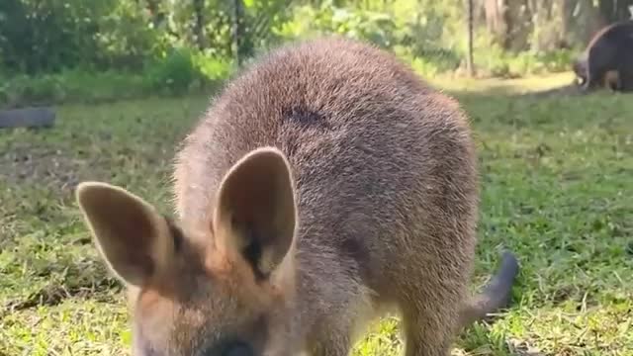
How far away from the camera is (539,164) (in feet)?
17.7

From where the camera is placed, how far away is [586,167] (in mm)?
5234

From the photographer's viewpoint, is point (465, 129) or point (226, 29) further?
point (226, 29)

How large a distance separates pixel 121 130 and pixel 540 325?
15.0 ft

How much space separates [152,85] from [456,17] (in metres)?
3.93

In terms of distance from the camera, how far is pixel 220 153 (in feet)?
7.79

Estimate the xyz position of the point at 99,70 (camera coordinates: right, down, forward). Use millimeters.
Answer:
(-2000, -989, 10109)

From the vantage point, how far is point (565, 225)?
3.91 meters

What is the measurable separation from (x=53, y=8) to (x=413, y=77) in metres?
7.50

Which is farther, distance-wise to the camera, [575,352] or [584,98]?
[584,98]

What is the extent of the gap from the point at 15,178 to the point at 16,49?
191 inches

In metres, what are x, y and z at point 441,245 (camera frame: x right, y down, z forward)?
(0.30, 0.16, 2.62)

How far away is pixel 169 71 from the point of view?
9.97 metres

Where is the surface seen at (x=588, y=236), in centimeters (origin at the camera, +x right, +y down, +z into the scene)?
(93, 20, 376)

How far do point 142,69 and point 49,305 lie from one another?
708cm

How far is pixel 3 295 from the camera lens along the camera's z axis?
11.0ft

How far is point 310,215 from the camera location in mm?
2252

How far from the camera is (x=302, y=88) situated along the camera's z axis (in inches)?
98.7

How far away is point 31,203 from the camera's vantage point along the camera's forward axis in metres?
4.52

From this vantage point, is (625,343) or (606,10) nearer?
(625,343)

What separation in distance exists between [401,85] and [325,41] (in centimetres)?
30

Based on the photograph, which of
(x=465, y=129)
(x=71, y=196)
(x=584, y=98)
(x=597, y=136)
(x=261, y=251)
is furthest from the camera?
(x=584, y=98)

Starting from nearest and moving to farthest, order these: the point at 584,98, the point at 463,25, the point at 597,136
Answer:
the point at 597,136 < the point at 584,98 < the point at 463,25
